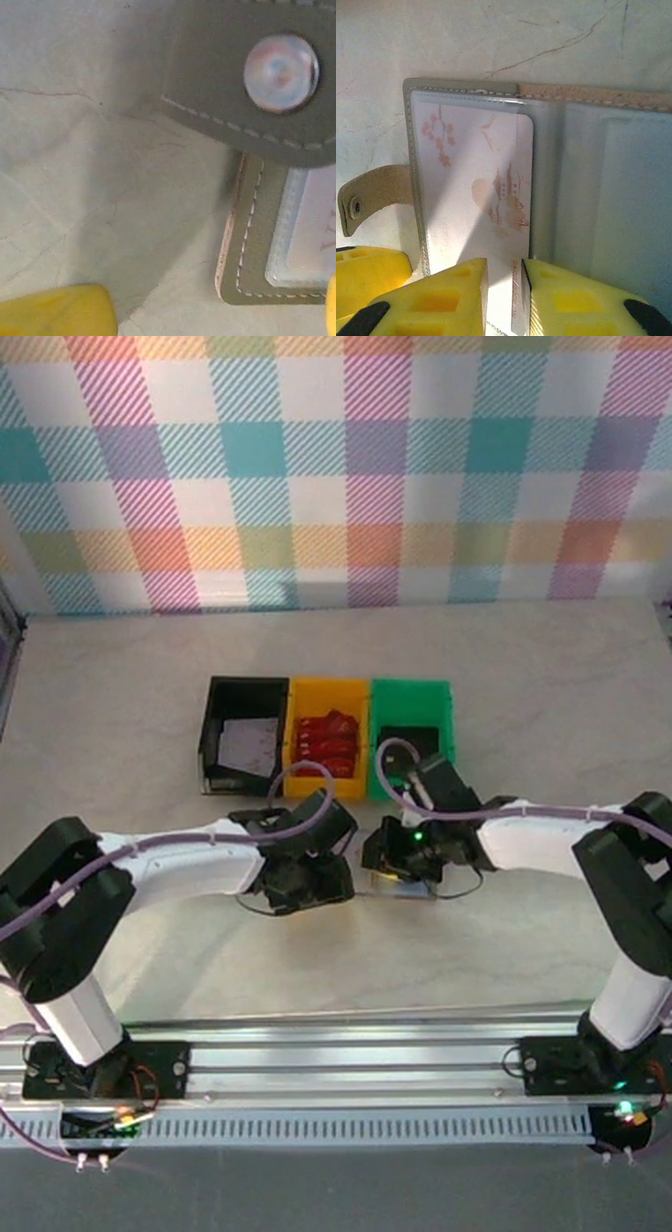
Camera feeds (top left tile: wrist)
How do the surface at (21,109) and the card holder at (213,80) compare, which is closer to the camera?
The card holder at (213,80).
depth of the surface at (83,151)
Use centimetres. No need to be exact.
8 cm.
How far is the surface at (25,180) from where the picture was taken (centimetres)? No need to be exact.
8 cm.
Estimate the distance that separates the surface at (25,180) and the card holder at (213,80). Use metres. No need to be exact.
0.04 m.
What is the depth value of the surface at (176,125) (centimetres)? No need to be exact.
8 cm.
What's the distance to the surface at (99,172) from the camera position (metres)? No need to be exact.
0.08 m.
